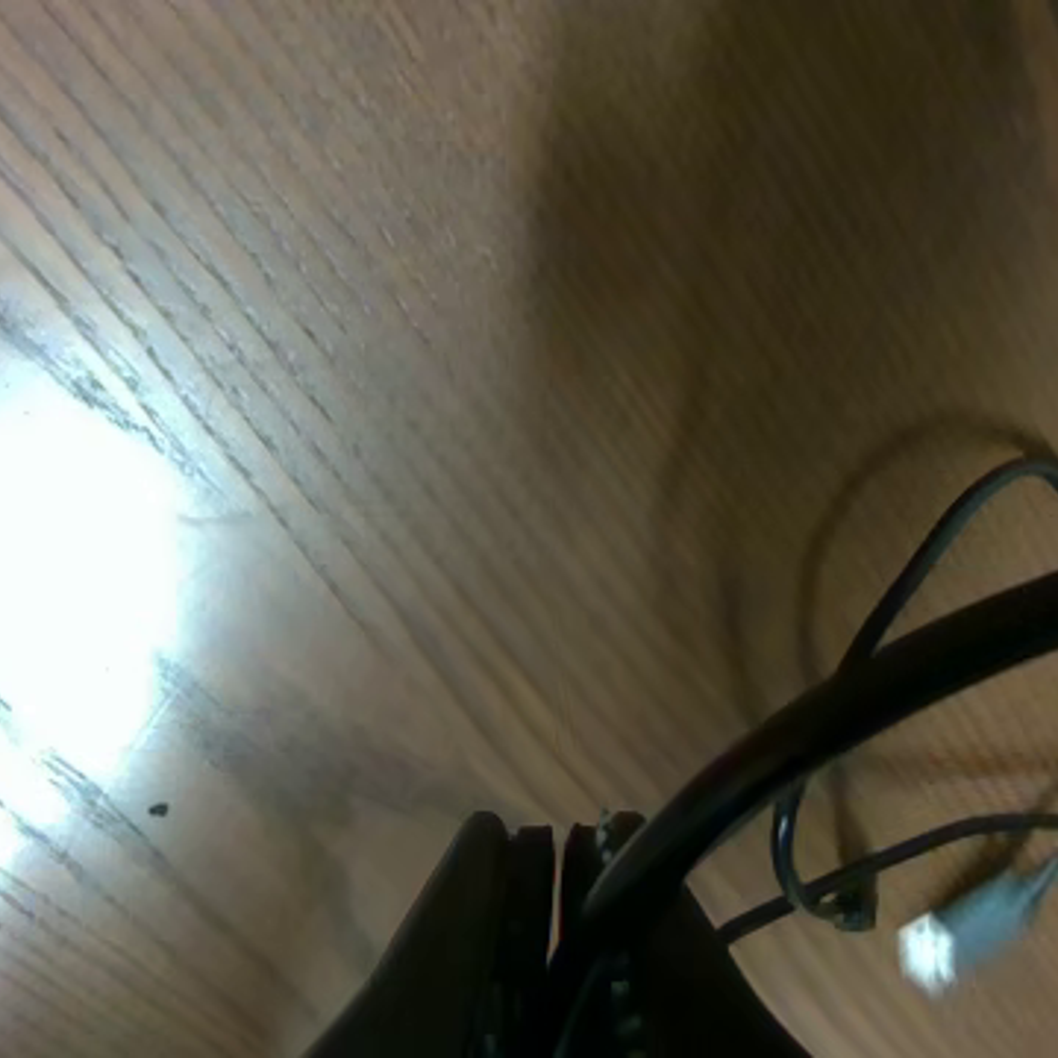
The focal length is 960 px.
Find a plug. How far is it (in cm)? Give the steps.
Location: (968, 930)
Endpoints: (904, 972), (1038, 882)
Span in the image = √((1038 - 904)² + (972 - 882)²) = 161 px
True span ≈ 4.7 cm
Depth = focal length · true span / span in the image = 960 · 4.7 / 161 = 28.0 cm
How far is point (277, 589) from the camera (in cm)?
20.7
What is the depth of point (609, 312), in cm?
19.9
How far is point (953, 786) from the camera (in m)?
0.258
